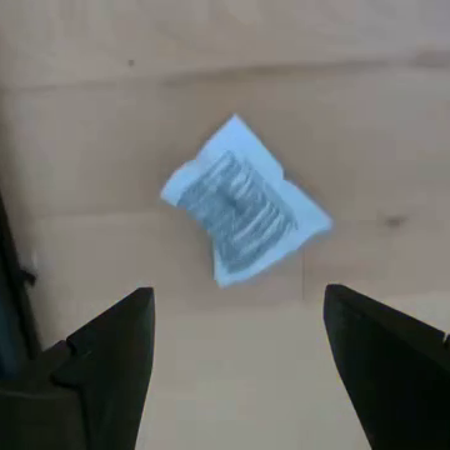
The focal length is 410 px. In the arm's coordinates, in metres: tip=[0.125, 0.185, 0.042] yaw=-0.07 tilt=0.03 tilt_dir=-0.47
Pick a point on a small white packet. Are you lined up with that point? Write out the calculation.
Small white packet: pixel (259, 216)
Spot straight below the gripper: (224, 241)
Offset right in the image ≈ 0.013 m
Offset up in the image ≈ 0.008 m
Image right, in the arm's axes = (cos(yaw), sin(yaw)) = (cos(-0.07), sin(-0.07)) = (0.998, -0.070)
Image up, in the arm's axes = (-sin(yaw), cos(yaw)) = (0.070, 0.998)
Move = offset right · image right + offset up · image up = 0.013 · (0.998, -0.070) + 0.008 · (0.070, 0.998) = (0.014, 0.007) m
New position = tip + move = (0.125, 0.185) + (0.014, 0.007) = (0.139, 0.192) m
Distance to move = √(0.014² + 0.007²) = 0.016 m
Lined up (within 0.02 m)? 0.016 < 0.02, so yes
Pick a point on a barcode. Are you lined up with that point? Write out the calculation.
Barcode: pixel (230, 200)
Spot straight below the gripper: (224, 241)
Offset right in the image ≈ 0.003 m
Offset up in the image ≈ 0.015 m
Image right, in the arm's axes = (cos(yaw), sin(yaw)) = (cos(-0.07), sin(-0.07)) = (0.998, -0.070)
Image up, in the arm's axes = (-sin(yaw), cos(yaw)) = (0.070, 0.998)
Move = offset right · image right + offset up · image up = 0.003 · (0.998, -0.070) + 0.015 · (0.070, 0.998) = (0.004, 0.015) m
New position = tip + move = (0.125, 0.185) + (0.004, 0.015) = (0.129, 0.200) m
Distance to move = √(0.004² + 0.015²) = 0.016 m
Lined up (within 0.02 m)? 0.016 < 0.02, so yes
